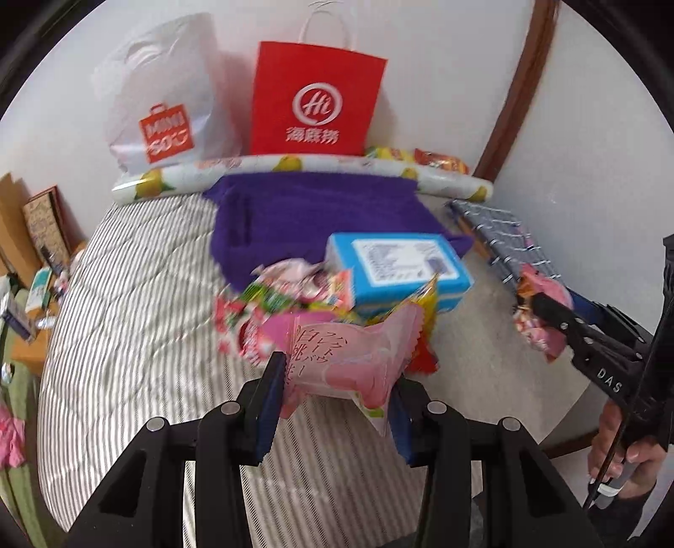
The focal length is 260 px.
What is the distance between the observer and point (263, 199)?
1.275ft

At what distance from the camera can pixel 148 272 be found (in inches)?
10.51

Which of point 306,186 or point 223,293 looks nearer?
point 223,293

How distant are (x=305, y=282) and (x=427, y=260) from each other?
0.139 metres

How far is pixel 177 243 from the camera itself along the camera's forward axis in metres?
0.308

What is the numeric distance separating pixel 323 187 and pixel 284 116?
15.3 cm

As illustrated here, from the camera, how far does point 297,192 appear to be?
1.355 ft

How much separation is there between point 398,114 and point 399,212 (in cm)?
31.2

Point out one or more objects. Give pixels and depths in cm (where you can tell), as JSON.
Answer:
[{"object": "pale pink packet", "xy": [350, 363]}, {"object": "striped bedspread", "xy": [139, 321], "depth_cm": 22.4}]

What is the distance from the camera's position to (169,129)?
301 mm

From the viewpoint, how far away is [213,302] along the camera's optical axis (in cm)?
26.0

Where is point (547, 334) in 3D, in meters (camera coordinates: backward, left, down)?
(-0.152, -0.171, 0.033)

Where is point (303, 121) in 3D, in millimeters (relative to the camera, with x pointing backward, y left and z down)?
(-390, 52, -309)

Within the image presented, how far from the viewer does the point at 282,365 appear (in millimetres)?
99

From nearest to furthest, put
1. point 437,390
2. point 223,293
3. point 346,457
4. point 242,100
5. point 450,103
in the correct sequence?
1. point 346,457
2. point 437,390
3. point 223,293
4. point 242,100
5. point 450,103

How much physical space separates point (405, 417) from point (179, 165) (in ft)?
1.534

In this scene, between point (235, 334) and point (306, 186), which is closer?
point (235, 334)

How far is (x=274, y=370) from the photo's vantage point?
9.3 centimetres
